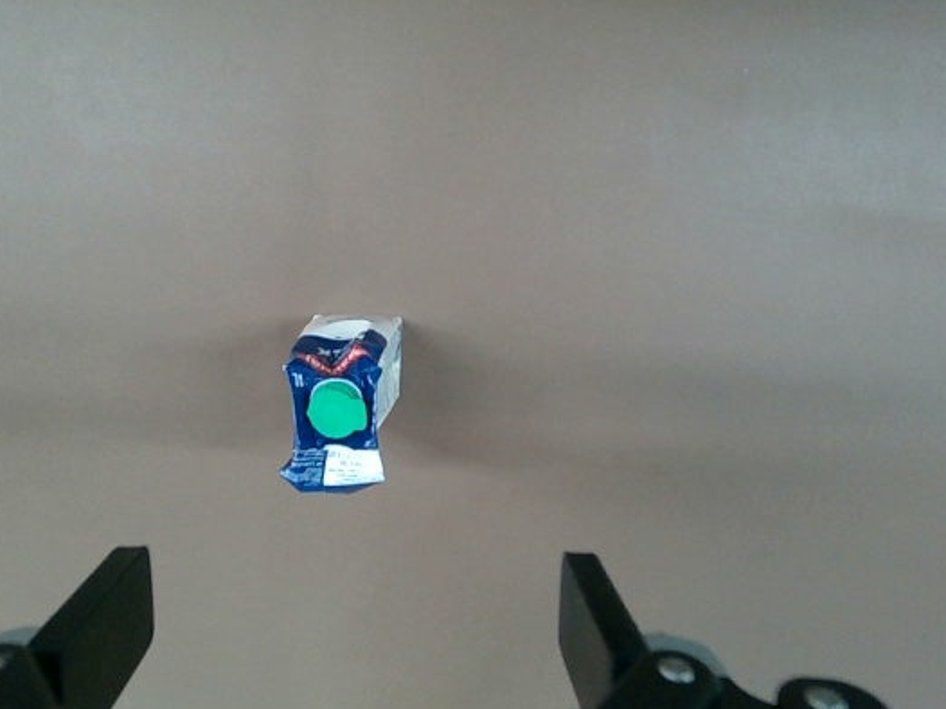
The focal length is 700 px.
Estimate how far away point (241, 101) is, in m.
0.562
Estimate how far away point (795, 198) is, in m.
0.562
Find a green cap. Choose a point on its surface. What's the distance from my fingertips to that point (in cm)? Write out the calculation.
Where the fingertips would meet: pixel (363, 569), depth ≈ 16.4 cm
Green cap: pixel (339, 412), depth ≈ 40.9 cm
Forward = object depth - fingertip depth = 40.9 - 16.4 = 24.5 cm
Right of the fingertips ≈ -3.0 cm
Down from the fingertips ≈ -0.3 cm
Straight-line distance = √(forward² + right² + down²) = √(24.5² + (-3.0)² + (-0.3)²) = 24.7 cm
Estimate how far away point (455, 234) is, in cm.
57.5
